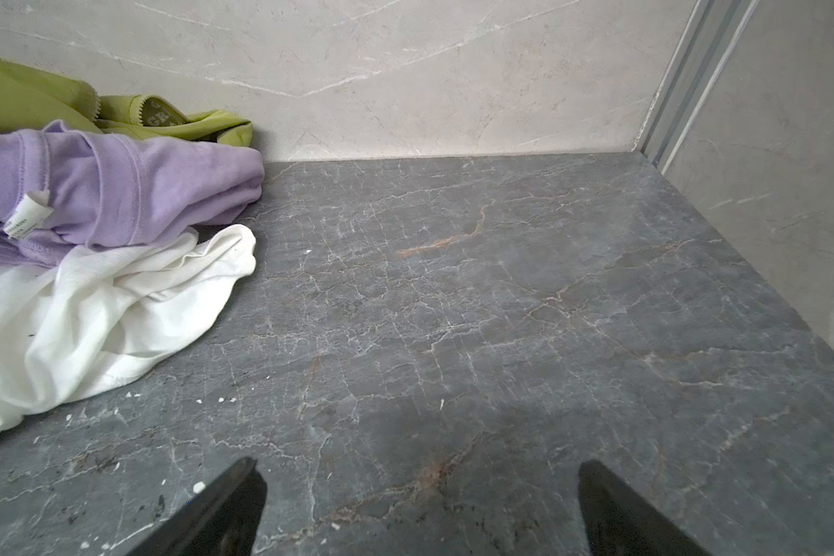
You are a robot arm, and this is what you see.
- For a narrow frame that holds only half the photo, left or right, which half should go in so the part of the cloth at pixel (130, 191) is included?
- left
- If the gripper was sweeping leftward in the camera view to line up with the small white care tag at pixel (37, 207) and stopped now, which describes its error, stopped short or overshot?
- stopped short
